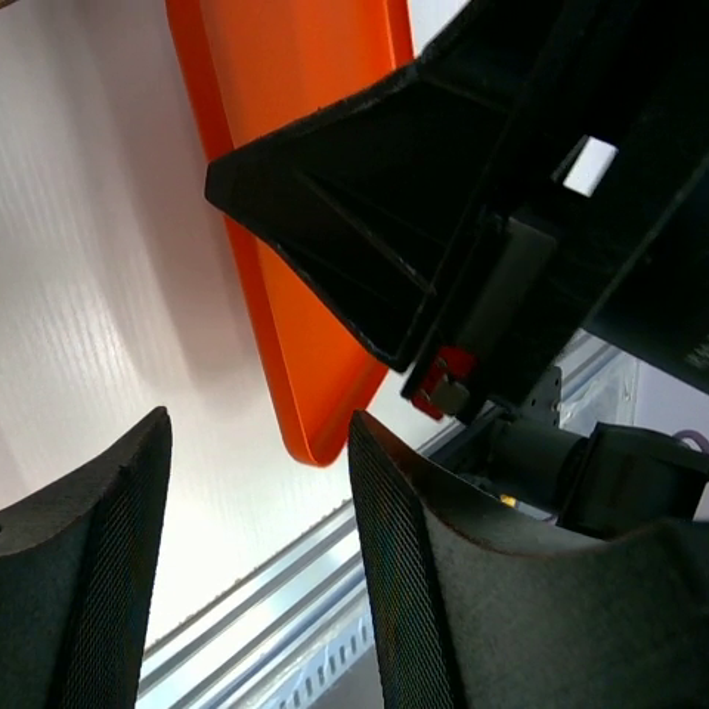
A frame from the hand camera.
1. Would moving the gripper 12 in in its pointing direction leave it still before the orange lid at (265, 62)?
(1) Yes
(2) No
(2) No
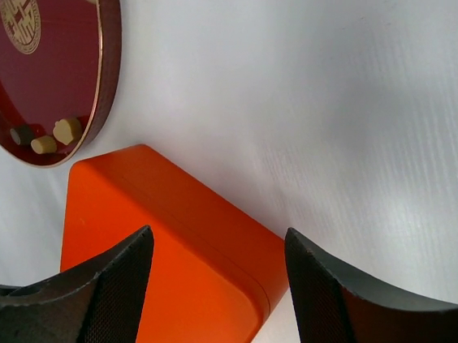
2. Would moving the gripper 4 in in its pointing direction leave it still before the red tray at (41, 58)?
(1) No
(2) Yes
(2) Yes
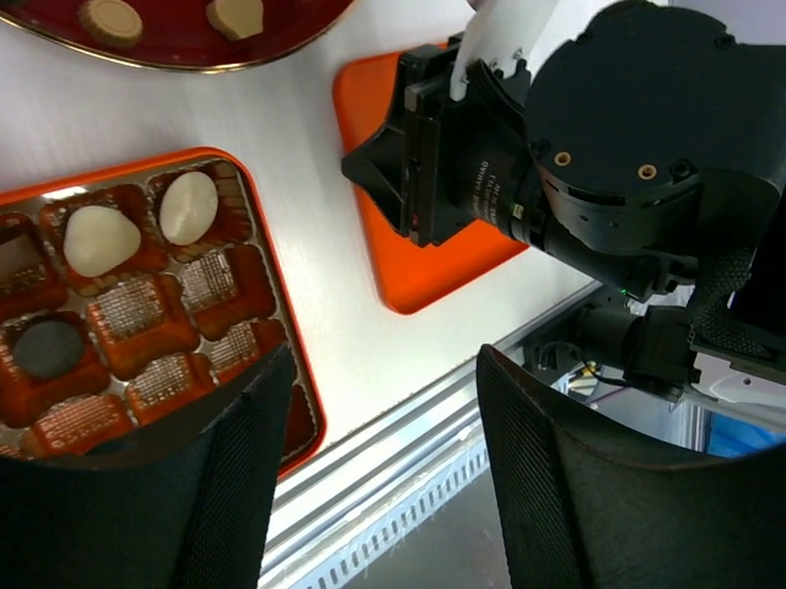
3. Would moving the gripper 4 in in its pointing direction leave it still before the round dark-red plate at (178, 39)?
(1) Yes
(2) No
(1) Yes
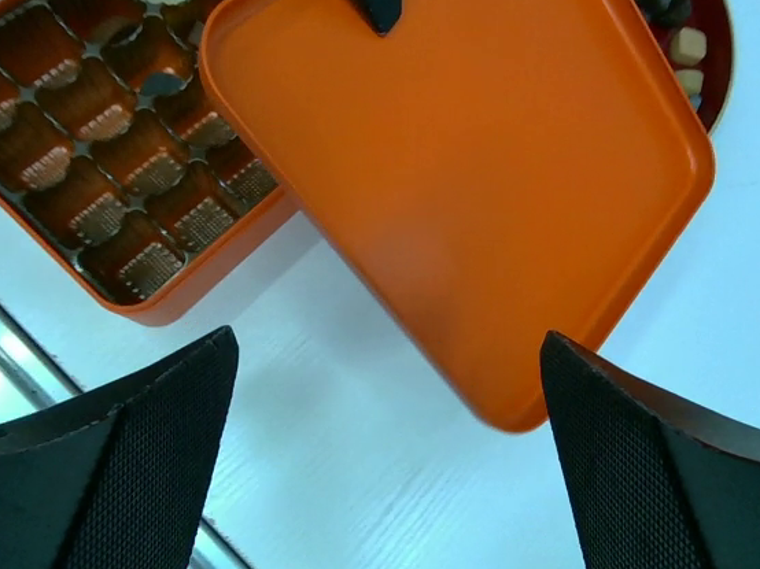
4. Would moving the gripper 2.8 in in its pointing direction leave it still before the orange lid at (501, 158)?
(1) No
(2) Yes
(2) Yes
